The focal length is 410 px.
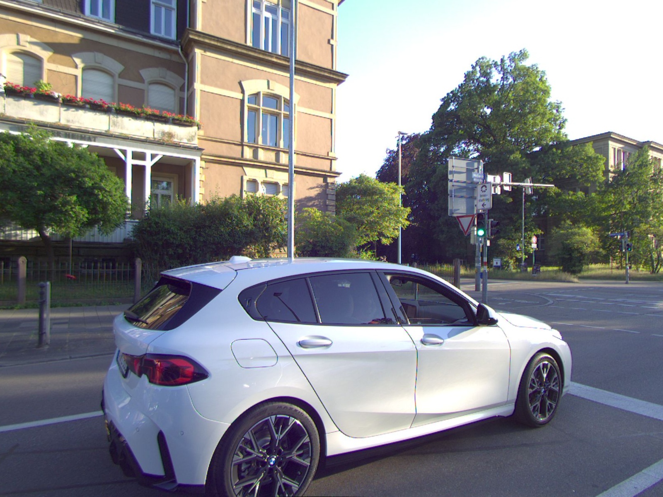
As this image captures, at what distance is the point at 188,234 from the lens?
14.1 meters

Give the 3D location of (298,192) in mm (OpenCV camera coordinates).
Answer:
(-1698, -2702, 20532)

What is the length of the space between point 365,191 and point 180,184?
9514 millimetres

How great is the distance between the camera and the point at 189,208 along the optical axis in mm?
14617

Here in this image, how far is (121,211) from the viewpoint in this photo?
14071 millimetres

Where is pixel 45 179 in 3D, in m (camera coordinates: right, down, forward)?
(-7.96, -1.86, 11.14)

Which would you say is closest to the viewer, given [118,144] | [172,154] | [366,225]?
[118,144]

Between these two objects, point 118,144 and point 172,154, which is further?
point 172,154

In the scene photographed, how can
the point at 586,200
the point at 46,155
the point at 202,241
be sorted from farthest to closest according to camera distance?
the point at 586,200, the point at 202,241, the point at 46,155

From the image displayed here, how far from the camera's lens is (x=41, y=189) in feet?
36.1

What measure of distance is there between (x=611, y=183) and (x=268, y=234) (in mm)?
39689

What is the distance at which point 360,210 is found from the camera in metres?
21.7

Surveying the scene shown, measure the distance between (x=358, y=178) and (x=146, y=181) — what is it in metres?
11.1

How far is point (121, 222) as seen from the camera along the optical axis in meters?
13.7

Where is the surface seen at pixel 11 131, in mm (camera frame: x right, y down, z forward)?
(-9508, -3325, 11852)

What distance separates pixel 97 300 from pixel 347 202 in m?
13.4

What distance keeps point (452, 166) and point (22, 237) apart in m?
18.8

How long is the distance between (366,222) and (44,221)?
1412 cm

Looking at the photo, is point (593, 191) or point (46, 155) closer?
point (46, 155)

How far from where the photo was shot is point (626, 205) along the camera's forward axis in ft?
138

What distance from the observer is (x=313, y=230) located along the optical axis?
15740 mm

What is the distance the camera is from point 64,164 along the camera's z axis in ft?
37.1

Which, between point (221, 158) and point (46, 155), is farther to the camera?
point (221, 158)
